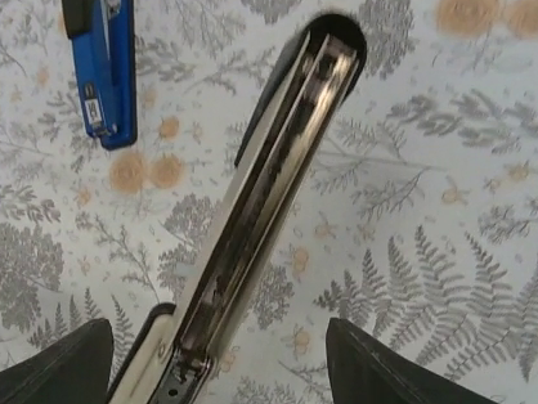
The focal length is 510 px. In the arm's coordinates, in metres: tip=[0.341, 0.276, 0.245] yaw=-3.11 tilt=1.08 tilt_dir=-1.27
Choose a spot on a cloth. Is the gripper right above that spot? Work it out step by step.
Cloth: at (447, 228)
Where the gripper would land: (368, 336)
Error right in the image: about 0.054 m
Error up in the image: about 0.070 m
Image right, in the arm's axes = (cos(yaw), sin(yaw)) = (cos(-3.11), sin(-3.11)) = (-1.000, -0.032)
Image up, in the arm's axes = (-sin(yaw), cos(yaw)) = (0.032, -1.000)
Move = error right * image right + error up * image up = 0.054 * (-1.000, -0.032) + 0.070 * (0.032, -1.000) = (-0.052, -0.072) m
Goal = tip + move = (0.341, 0.276) + (-0.052, -0.072) = (0.289, 0.204) m
Length of the move = sqrt((-0.052)^2 + (-0.072)^2) = 0.089 m
Lined up (within 0.02 m)? 0.089 >= 0.02, so no
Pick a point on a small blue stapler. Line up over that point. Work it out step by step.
Small blue stapler: at (98, 16)
Where the gripper would land: (368, 336)
Error right in the image: about -0.203 m
Error up in the image: about 0.271 m
Image right, in the arm's axes = (cos(yaw), sin(yaw)) = (cos(-3.11), sin(-3.11)) = (-1.000, -0.032)
Image up, in the arm's axes = (-sin(yaw), cos(yaw)) = (0.032, -1.000)
Move = error right * image right + error up * image up = -0.203 * (-1.000, -0.032) + 0.271 * (0.032, -1.000) = (0.212, -0.265) m
Goal = tip + move = (0.341, 0.276) + (0.212, -0.265) = (0.553, 0.011) m
Length of the move = sqrt(0.212^2 + (-0.265)^2) = 0.339 m
Already lined up (within 0.02 m)? 0.339 >= 0.02, so no
